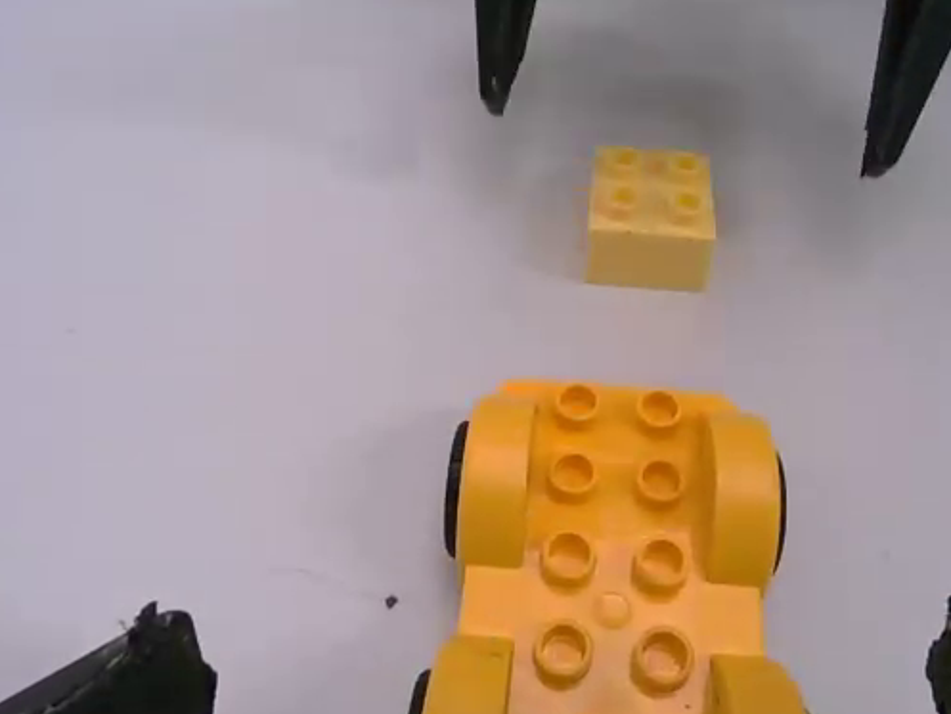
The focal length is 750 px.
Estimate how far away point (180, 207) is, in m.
0.21
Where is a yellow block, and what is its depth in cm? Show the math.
Pixel: (649, 203)
Edges: (591, 214), (715, 223)
Apparent size = sqrt((715 - 591)^2 + (223 - 214)^2) = 124 px
True size: about 3.2 cm
Distance from the camera = focal length * true size / apparent size = 750 * 3.2 / 124 = 19.4 cm
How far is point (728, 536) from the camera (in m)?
0.13
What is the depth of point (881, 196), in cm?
23.2
